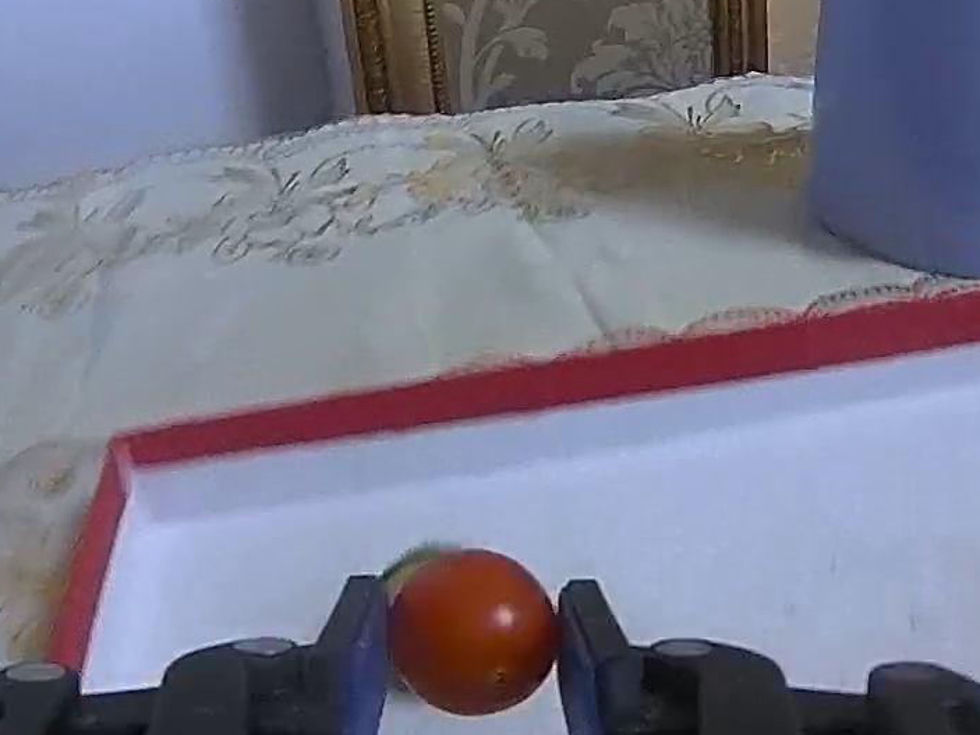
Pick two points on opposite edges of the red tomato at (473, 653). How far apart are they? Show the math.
Actual size ≈ 2.4 cm
Endpoints: (473, 550), (473, 714)
Apparent size = 714 − 550 = 164 px
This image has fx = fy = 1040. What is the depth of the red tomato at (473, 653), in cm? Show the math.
Distance = focal length × actual size ÷ apparent size = 1040 × 2.4 ÷ 164 = 15.2 cm
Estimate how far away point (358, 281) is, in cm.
45.8
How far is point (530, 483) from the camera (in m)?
0.320
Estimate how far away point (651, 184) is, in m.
0.522
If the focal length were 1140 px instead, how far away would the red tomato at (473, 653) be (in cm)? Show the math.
Distance = focal length × actual size ÷ apparent size = 1140 × 2.4 ÷ 164 = 16.7 cm
